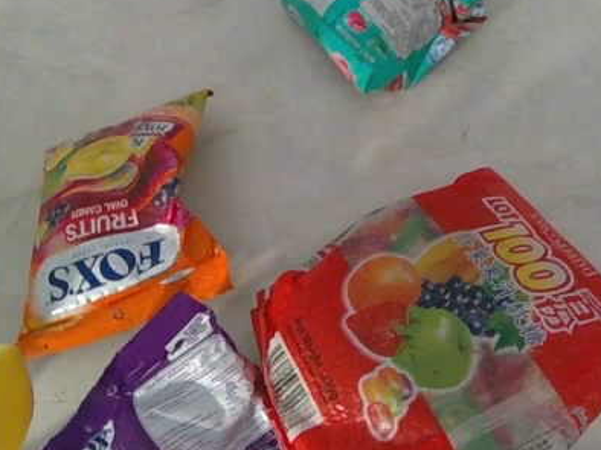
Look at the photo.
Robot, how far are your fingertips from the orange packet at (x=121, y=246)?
around 285 mm
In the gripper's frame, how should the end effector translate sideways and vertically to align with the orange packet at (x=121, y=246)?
117 mm to the left / 134 mm down
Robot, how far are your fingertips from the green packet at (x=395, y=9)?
around 342 mm
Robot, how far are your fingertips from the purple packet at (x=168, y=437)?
around 240 mm
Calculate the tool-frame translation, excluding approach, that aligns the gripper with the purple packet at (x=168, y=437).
75 mm to the left / 185 mm down
